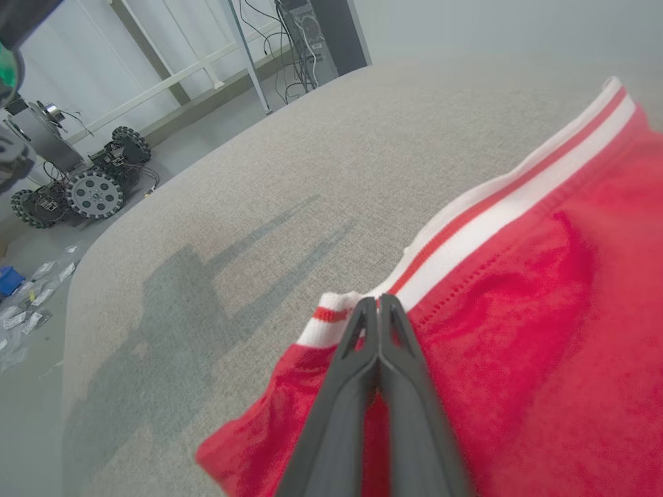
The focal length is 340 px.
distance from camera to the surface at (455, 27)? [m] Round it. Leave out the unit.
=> 0.64
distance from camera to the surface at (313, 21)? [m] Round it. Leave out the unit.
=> 1.34
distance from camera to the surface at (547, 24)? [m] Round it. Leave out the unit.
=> 0.51
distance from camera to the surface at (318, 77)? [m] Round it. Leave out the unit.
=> 1.49
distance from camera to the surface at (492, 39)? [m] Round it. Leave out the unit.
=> 0.60
